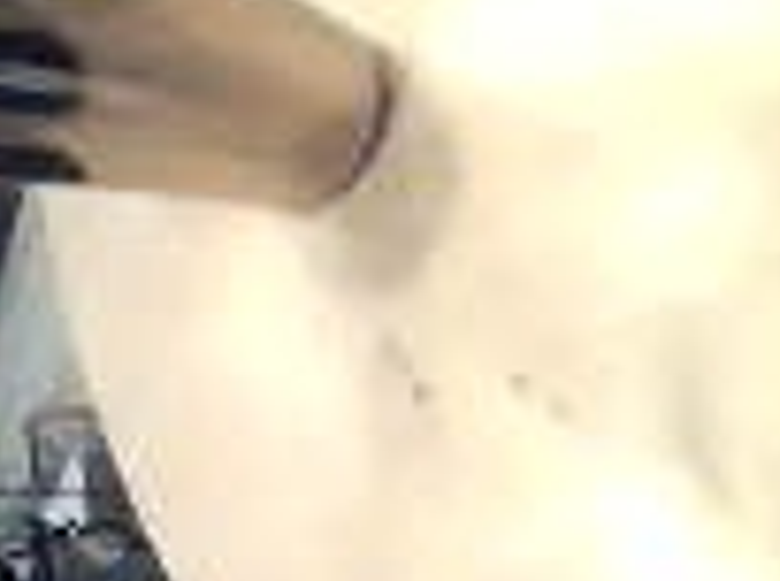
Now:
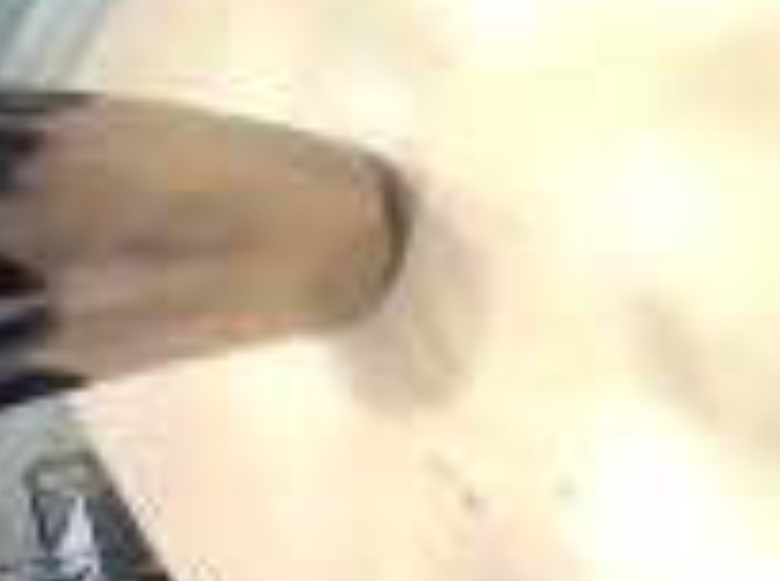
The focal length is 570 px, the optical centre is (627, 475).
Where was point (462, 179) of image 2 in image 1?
[467, 78]
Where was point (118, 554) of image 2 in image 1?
[100, 494]
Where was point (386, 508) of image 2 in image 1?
[347, 414]
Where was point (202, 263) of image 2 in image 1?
[193, 87]
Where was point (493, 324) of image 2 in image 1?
[478, 218]
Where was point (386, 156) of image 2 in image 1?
[397, 57]
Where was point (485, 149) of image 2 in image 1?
[493, 49]
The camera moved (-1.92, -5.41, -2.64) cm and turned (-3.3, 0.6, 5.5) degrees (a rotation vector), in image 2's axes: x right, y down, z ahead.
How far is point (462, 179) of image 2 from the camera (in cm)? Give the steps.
In image 1: (467, 78)
Lens distortion: too large to triangulate
Depth by eye ≈ 24.9 cm
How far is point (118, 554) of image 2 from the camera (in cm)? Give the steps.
In image 1: (100, 494)
Lens distortion: too large to triangulate
Depth by eye ≈ 117.7 cm
